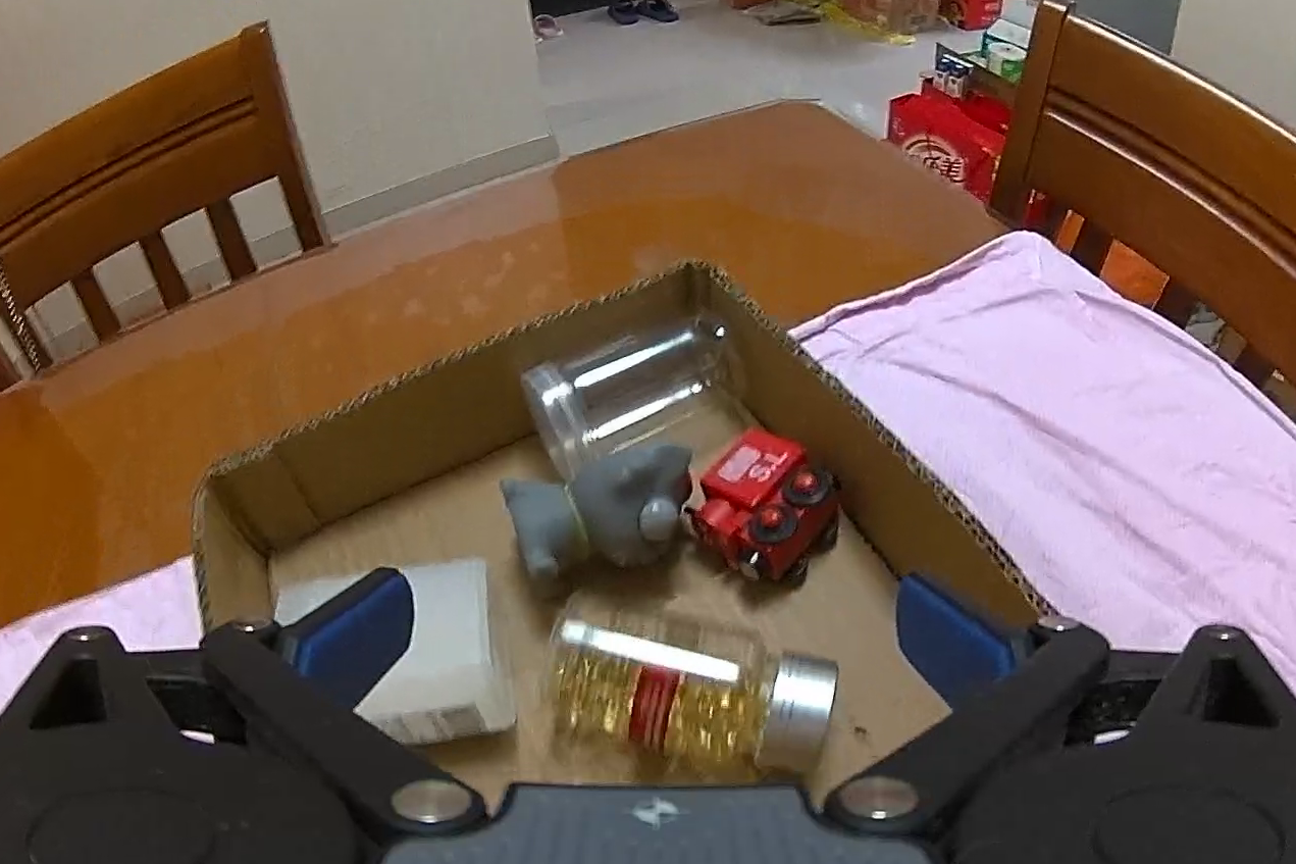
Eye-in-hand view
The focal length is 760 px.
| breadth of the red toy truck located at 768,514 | 2.1 inches. |
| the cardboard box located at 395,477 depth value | 13.0 inches. |
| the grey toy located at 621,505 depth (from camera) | 10.7 inches. |
